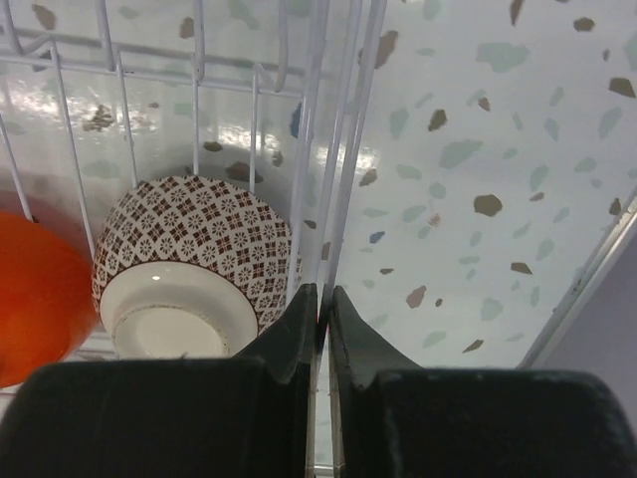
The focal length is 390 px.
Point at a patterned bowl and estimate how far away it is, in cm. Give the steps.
Location: (191, 263)
Endpoints: (94, 267), (288, 267)
Span in pixels = 288 − 94 = 194 px
True span ≈ 9.4 cm
Distance = focal length × true span ÷ span in pixels = 390 × 9.4 ÷ 194 = 18.9 cm
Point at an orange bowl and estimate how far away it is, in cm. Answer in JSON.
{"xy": [47, 314], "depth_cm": 21.8}
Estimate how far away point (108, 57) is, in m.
0.192
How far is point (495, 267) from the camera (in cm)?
26.7
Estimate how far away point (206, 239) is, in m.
0.180
